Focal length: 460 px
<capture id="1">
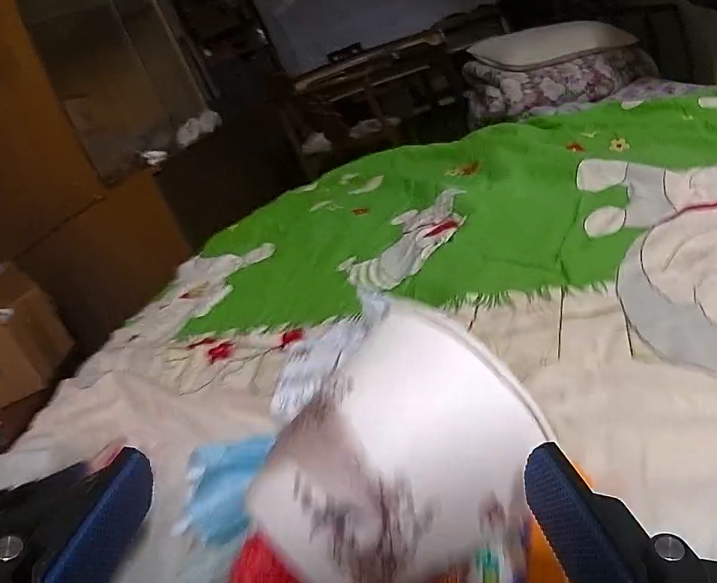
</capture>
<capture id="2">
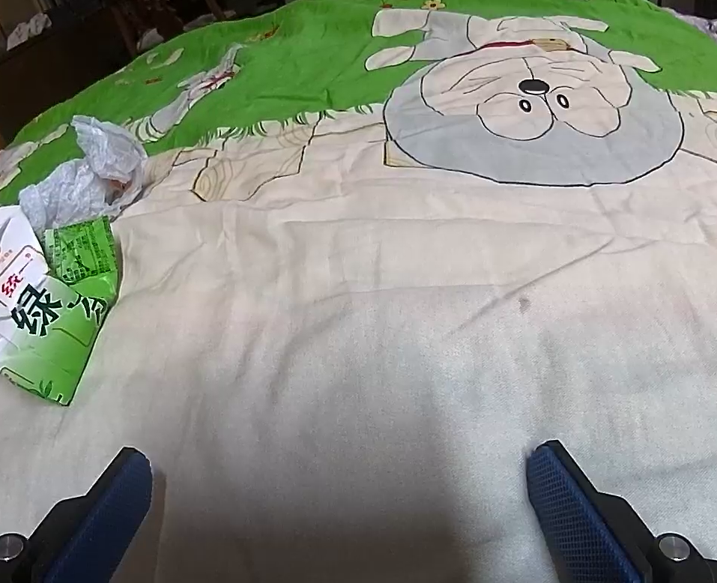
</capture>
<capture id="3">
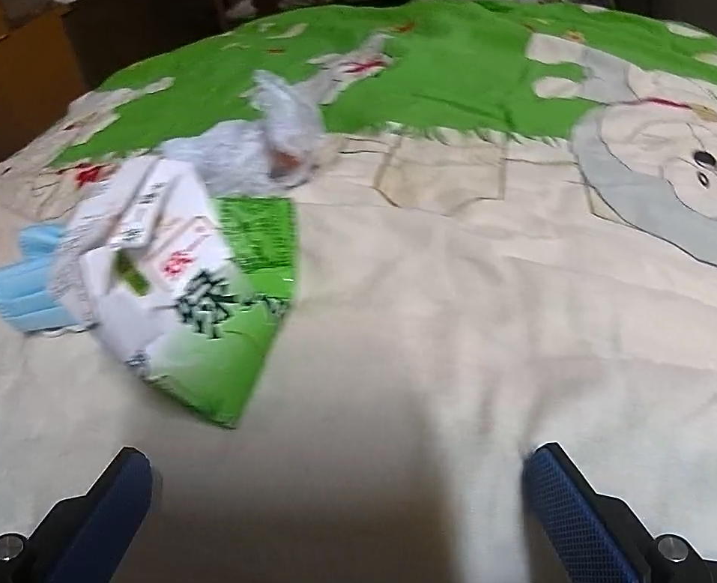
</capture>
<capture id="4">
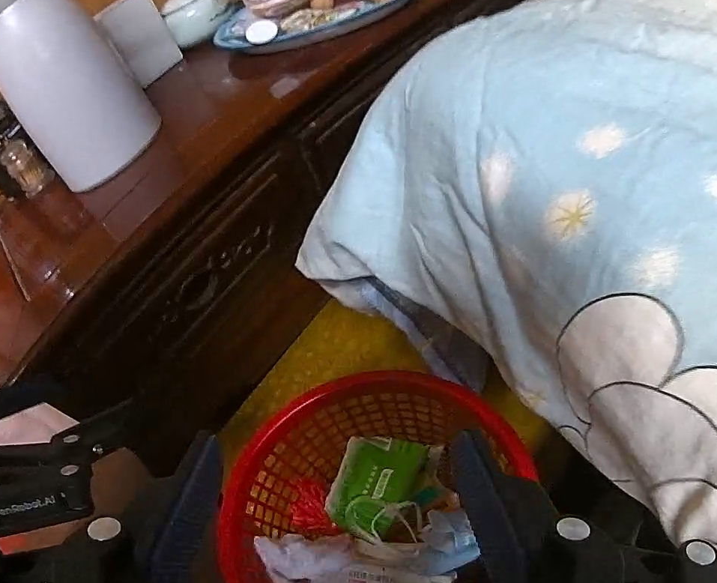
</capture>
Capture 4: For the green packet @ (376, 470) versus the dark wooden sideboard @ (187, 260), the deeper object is the dark wooden sideboard.
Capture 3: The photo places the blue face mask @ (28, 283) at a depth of 14.9 cm.
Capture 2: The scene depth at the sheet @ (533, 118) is 21.2 cm.
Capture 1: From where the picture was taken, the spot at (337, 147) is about 177.8 cm away.
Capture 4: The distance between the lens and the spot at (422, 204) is 22.9 cm.
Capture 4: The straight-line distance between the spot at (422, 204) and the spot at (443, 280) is 4.1 cm.
